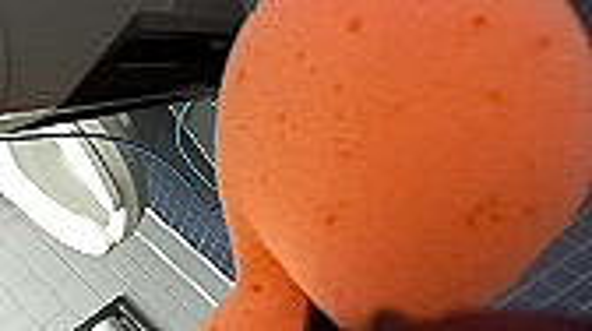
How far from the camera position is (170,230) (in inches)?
43.81

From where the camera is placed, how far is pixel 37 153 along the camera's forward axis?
0.712m

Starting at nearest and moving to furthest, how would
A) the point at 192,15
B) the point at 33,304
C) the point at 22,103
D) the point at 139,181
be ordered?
the point at 22,103
the point at 192,15
the point at 139,181
the point at 33,304

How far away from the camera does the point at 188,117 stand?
0.581m

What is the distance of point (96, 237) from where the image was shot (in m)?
0.676

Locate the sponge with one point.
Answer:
(389,160)

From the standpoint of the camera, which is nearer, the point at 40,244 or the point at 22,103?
the point at 22,103

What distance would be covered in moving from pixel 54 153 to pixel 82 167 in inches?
3.17

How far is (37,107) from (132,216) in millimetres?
560

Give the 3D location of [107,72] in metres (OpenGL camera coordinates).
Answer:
(-0.107, 0.057, -0.183)

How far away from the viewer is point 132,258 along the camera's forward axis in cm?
100.9

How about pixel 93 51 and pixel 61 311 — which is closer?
pixel 93 51

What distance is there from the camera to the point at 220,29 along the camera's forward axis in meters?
0.254

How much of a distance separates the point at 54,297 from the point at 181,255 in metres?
0.366

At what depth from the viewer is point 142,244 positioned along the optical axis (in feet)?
3.458

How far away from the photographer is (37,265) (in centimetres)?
92.3

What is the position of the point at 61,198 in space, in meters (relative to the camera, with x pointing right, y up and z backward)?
(-0.516, -0.070, -0.698)

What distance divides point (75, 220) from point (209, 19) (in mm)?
653
